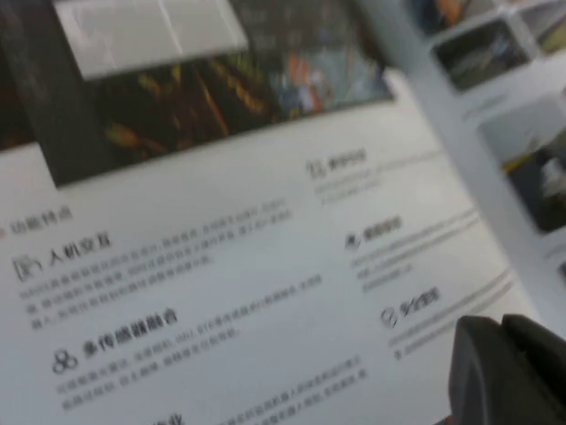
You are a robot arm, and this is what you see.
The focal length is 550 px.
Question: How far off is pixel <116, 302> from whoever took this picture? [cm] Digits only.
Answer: 23.1

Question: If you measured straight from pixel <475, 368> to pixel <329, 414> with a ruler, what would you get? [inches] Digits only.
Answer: 5.7

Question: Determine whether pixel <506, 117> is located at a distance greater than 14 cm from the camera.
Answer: yes

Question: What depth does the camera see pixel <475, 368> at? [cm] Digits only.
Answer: 9.3

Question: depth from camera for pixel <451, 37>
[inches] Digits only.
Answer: 11.2

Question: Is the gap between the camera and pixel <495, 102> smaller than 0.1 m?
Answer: no

